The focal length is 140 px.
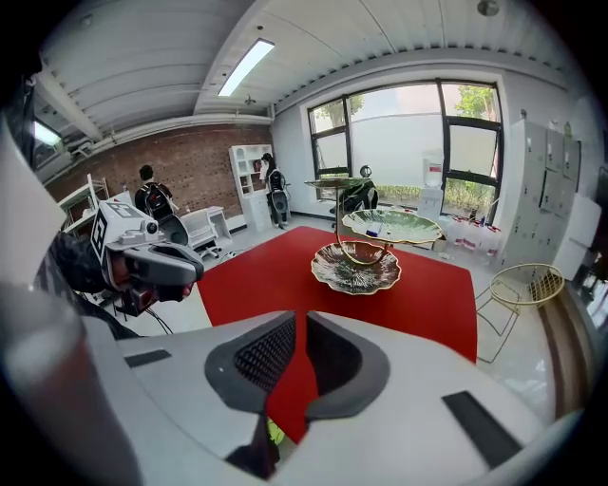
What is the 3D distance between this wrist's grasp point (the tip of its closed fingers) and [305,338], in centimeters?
21.7

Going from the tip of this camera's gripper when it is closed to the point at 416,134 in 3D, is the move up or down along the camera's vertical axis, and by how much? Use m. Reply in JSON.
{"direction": "up", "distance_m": 1.801}

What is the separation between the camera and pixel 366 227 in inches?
11.87

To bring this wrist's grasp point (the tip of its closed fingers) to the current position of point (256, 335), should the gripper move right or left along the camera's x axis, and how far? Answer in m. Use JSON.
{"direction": "left", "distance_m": 0.018}

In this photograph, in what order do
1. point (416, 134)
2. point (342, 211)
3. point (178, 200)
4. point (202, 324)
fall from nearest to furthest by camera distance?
point (342, 211)
point (202, 324)
point (416, 134)
point (178, 200)

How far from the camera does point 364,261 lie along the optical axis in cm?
43.2

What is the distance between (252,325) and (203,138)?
3.844 meters

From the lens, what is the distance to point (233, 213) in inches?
130.75

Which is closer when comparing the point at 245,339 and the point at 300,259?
the point at 245,339

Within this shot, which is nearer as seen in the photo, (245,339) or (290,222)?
(245,339)

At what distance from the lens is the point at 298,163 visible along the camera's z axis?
3257 mm

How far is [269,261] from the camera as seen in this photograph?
21.41 inches

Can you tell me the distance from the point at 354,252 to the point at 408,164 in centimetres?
260.2

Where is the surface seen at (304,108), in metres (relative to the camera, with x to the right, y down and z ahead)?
(0.040, -3.053, 2.615)

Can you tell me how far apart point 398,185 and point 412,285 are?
2657 mm

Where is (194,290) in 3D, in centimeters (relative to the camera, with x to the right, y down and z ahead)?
(-143.1, 66.2, 157.7)

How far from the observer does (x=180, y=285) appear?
5.16 inches

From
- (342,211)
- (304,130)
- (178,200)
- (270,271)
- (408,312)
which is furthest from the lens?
(304,130)

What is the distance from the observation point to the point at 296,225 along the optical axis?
3300 millimetres

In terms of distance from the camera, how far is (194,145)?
7.413 ft

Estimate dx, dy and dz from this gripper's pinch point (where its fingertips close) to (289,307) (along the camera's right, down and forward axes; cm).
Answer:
(-2.7, 11.5, 23.7)

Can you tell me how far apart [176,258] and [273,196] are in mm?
2980

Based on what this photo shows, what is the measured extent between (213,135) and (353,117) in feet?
9.856

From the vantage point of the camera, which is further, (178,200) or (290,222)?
(290,222)

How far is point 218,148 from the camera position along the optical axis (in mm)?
2637

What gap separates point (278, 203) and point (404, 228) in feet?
9.638

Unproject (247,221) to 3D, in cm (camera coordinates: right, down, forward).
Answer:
(-137.9, -48.2, 343.7)
